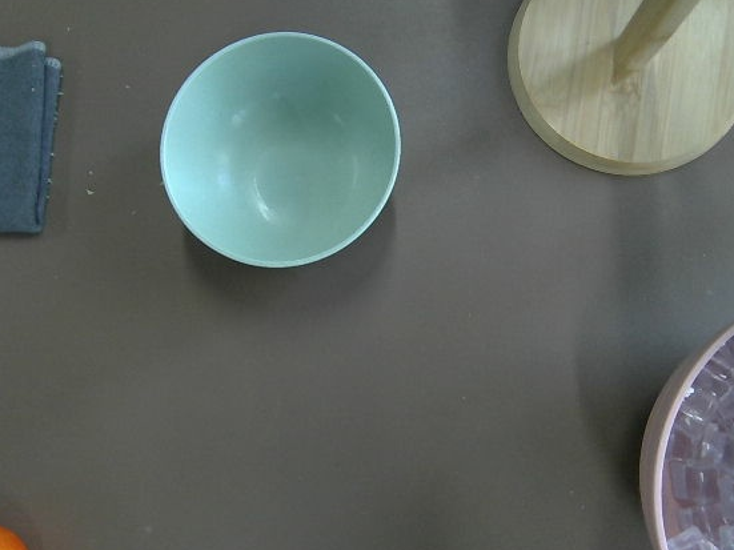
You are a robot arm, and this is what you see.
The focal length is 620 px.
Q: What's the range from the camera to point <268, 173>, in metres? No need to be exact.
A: 0.39 m
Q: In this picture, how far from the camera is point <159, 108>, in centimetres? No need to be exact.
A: 41 cm
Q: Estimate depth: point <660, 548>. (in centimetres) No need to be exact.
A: 26 cm
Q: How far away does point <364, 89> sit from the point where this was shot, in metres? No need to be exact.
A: 0.35 m
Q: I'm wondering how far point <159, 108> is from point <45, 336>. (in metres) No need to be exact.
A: 0.17 m
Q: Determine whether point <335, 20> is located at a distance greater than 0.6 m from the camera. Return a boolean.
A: False
